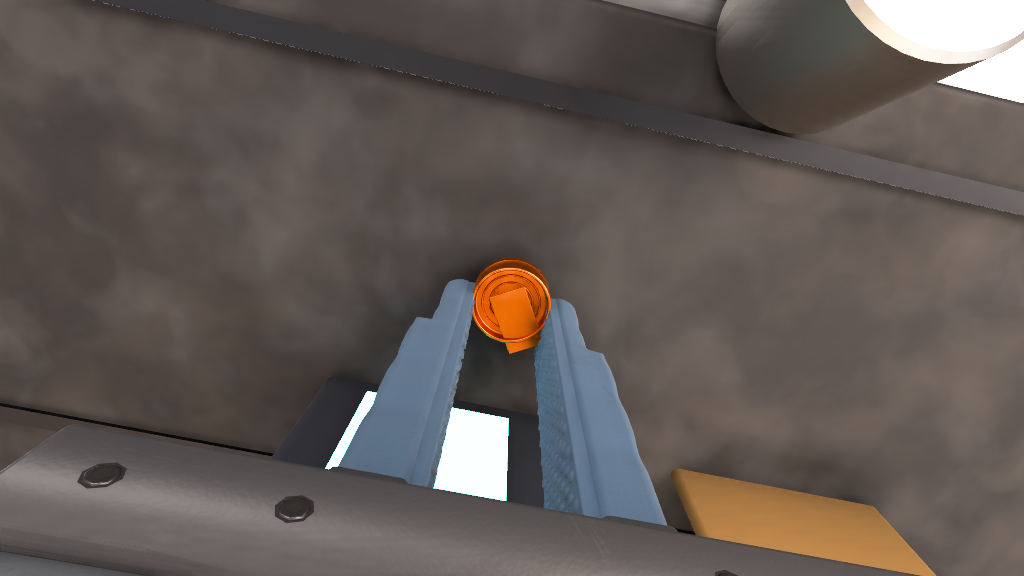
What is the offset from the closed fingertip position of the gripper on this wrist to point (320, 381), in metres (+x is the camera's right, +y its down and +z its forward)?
(-0.081, 0.029, 0.019)

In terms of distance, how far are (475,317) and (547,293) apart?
28 mm

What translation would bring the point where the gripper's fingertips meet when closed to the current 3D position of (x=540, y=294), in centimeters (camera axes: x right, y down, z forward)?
(1.3, -0.9, -1.4)

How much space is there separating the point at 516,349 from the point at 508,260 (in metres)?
0.034

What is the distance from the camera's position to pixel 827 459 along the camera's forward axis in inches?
9.33

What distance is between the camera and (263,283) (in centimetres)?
21.3

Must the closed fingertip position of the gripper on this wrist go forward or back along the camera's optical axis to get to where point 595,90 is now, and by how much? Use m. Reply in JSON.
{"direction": "back", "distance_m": 0.019}

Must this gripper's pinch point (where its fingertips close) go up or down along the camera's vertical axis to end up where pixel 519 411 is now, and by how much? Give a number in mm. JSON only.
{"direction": "down", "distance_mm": 43}

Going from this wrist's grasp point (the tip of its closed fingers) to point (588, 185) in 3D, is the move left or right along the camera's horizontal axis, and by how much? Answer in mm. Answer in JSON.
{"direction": "right", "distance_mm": 31}

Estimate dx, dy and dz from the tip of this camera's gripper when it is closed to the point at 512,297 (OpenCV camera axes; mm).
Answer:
(2, -8, -16)

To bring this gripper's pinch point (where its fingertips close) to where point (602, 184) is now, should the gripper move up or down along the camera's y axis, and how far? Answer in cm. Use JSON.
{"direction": "up", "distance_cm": 5.1}

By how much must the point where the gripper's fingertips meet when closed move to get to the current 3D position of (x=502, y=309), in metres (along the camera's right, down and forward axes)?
(-0.001, -0.004, -0.014)

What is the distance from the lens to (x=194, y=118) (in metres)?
0.193

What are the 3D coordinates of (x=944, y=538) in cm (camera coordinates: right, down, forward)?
(20.7, 12.0, 25.0)

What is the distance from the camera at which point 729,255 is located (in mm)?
207

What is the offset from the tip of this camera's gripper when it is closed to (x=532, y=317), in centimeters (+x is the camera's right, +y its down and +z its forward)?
(1.0, -0.1, -1.3)

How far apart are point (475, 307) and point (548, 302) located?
0.090 feet

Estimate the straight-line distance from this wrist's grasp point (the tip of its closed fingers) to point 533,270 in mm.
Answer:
24

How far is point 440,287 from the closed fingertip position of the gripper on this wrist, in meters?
0.030

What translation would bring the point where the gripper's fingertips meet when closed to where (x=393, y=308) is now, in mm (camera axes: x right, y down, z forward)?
(-47, -3, 8)
